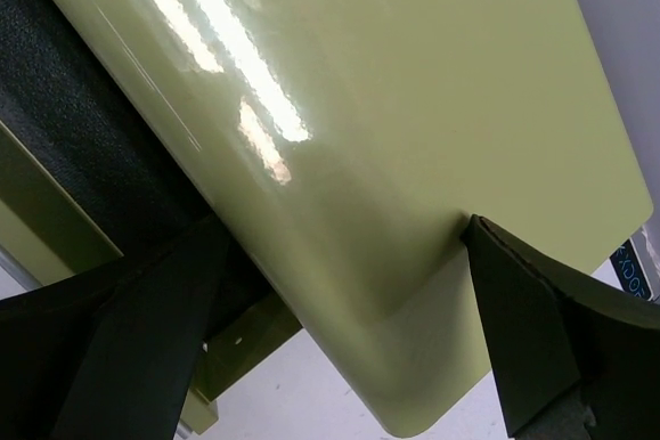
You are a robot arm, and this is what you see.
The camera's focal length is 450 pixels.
[request] How much approach distance remains between the fingertips and the shiny metal chest at [342, 32], in centimetres? A rough figure will do. Just the number.
[reply] 3
